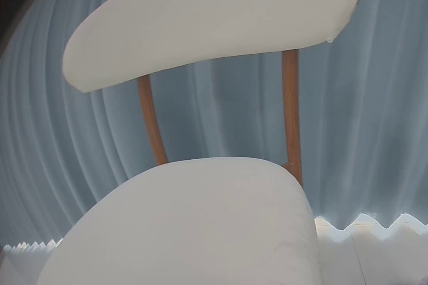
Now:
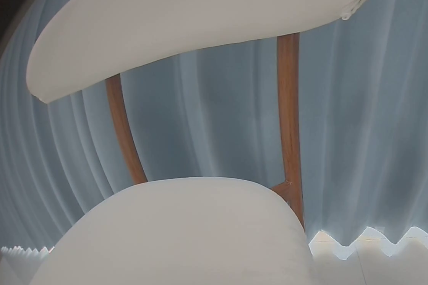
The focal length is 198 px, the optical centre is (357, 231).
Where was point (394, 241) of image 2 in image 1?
[386, 226]
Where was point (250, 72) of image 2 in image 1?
[256, 75]
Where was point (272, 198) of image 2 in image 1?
[279, 170]
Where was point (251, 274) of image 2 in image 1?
[267, 208]
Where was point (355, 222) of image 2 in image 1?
[349, 206]
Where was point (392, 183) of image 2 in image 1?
[382, 171]
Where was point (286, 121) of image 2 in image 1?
[289, 114]
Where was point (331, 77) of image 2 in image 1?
[325, 79]
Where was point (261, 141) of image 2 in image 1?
[266, 135]
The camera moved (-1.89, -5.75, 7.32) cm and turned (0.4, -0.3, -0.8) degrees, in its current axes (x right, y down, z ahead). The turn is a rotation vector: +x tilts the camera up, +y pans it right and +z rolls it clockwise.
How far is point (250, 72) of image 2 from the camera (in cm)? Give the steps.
Same point in image 1: (256, 75)
Lens distortion: too large to triangulate
Estimated depth ≈ 34.1 cm
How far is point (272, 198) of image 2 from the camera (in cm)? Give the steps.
Same point in image 1: (279, 170)
Lens distortion: too large to triangulate
Estimated depth ≈ 21.8 cm
